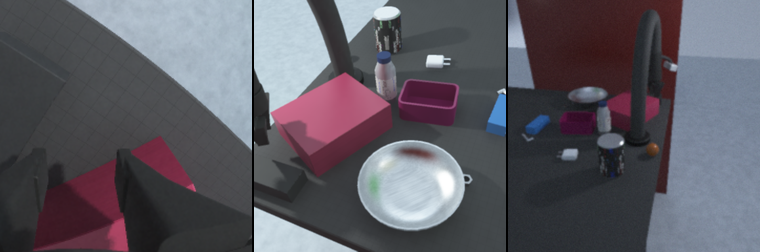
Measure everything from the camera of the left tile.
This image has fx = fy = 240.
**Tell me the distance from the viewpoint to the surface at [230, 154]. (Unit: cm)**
The range from the camera to the surface at [230, 154] is 20.5 cm.

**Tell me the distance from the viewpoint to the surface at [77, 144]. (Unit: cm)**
The range from the camera to the surface at [77, 144] is 17.7 cm.

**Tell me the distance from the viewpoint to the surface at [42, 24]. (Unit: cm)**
The range from the camera to the surface at [42, 24] is 14.1 cm.

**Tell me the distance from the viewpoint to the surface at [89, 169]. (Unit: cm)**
The range from the camera to the surface at [89, 169] is 18.7 cm.

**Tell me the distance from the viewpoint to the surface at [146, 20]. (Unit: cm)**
The range from the camera to the surface at [146, 20] is 99.5 cm.

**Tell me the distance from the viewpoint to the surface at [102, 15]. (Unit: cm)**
The range from the camera to the surface at [102, 15] is 95.7 cm.

